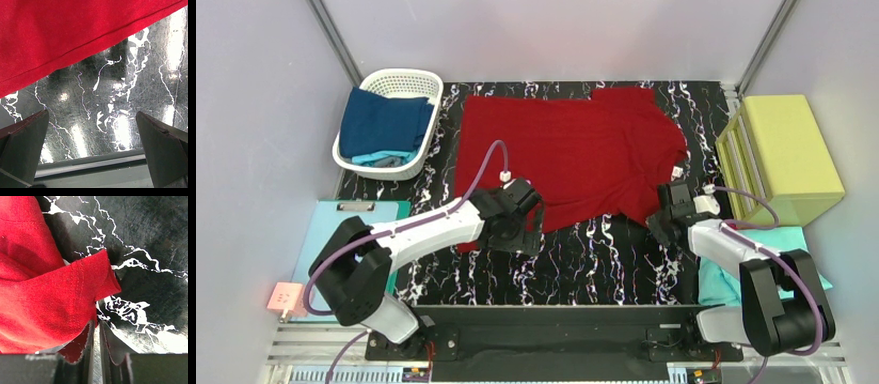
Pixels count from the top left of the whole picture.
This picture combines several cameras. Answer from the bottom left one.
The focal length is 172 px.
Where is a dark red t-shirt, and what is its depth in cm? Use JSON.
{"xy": [22, 296], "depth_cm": 11.8}
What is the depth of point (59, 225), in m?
0.133
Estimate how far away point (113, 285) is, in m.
0.127
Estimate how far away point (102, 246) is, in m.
0.125
